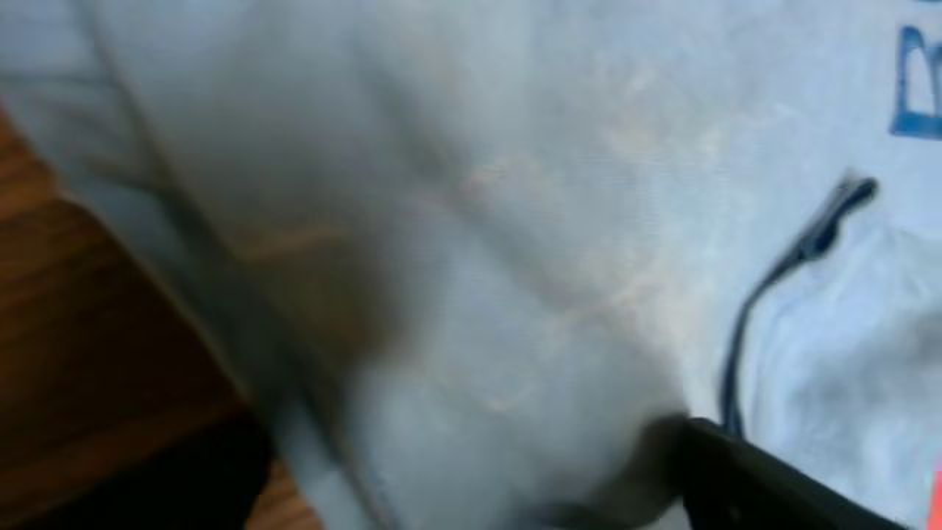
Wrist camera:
Q1. How far must the end effector travel sideways and vertically to aim directly at the cloth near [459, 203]?
A1. In the plane normal to the approach direction, the tool must move to align with the cloth by 0.1 centimetres left and 4.3 centimetres up.

Q2. How far ahead of your fingertips is the cloth, counting only the way the gripper faces?
A2. Moving straight along its axis, the tool tip reaches the level of the cloth after 1.4 centimetres.

